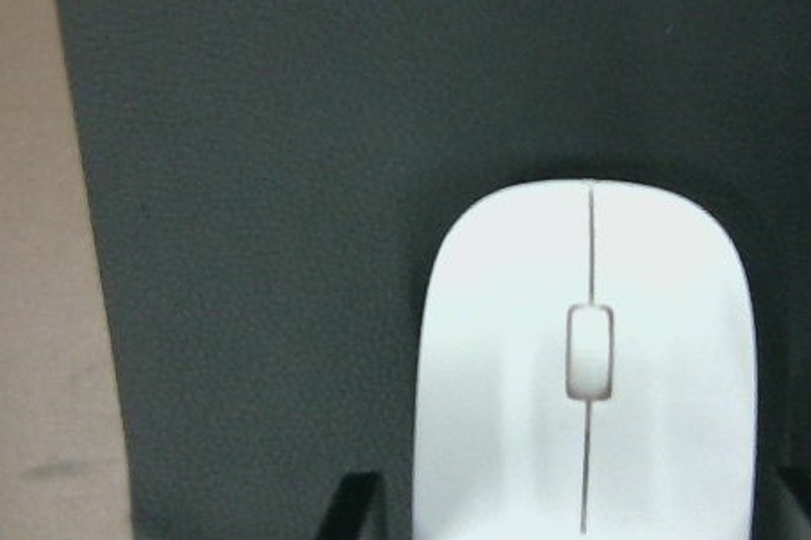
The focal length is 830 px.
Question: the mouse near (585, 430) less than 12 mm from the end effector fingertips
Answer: No

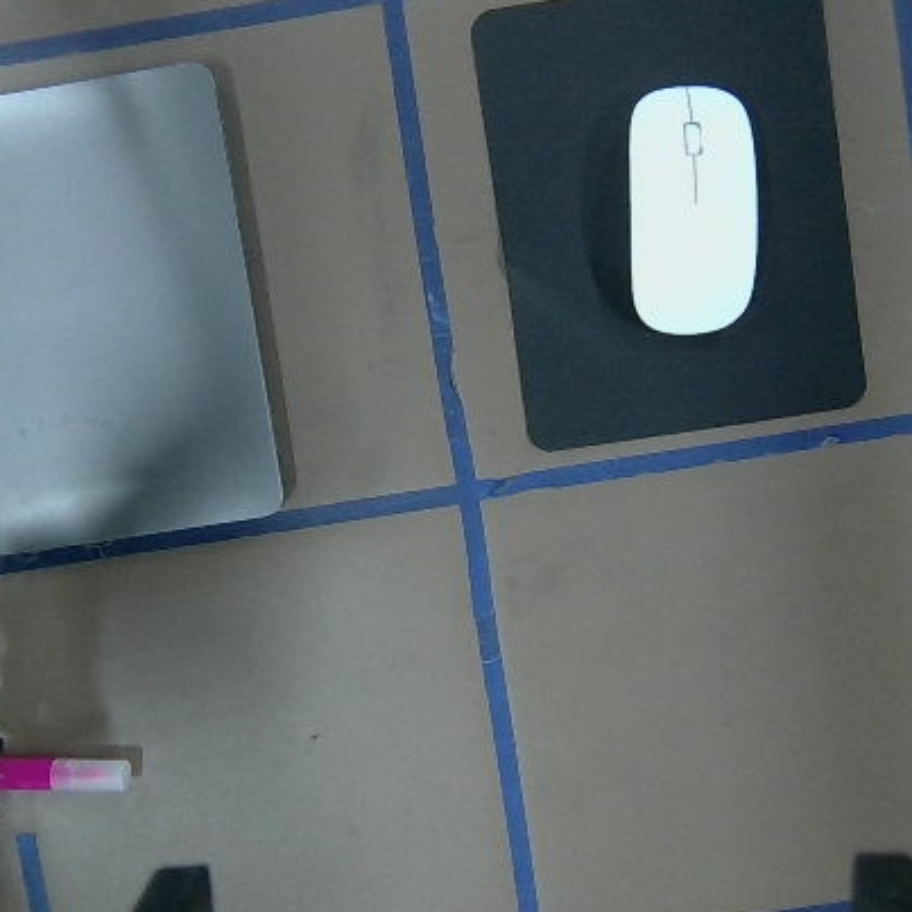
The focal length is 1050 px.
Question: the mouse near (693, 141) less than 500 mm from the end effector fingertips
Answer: Yes

